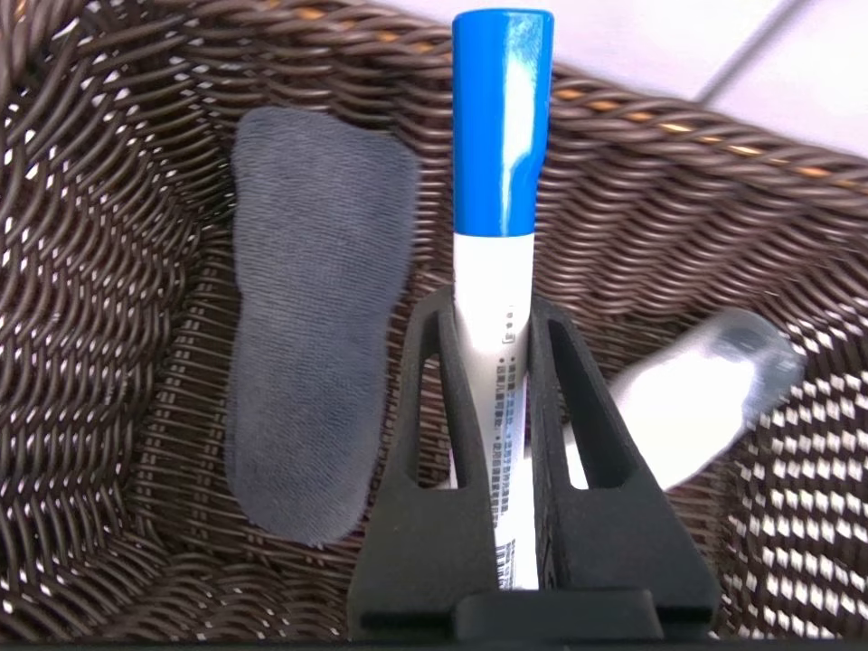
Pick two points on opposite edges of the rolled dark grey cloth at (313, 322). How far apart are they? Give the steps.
Actual size ≈ 12.7 cm
Opposite edges: (299, 542), (328, 116)
Apparent size = √((328 - 299)² + (542 - 116)²) = 427 px
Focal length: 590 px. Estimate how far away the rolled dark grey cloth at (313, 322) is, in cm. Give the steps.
Depth = focal length · actual size / apparent size = 590 · 12.7 / 427 = 17.5 cm
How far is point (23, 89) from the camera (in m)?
0.14
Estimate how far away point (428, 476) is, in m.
0.22
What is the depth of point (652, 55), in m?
0.15
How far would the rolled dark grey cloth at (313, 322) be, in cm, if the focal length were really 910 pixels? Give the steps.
Depth = focal length · actual size / apparent size = 910 · 12.7 / 427 = 27.1 cm
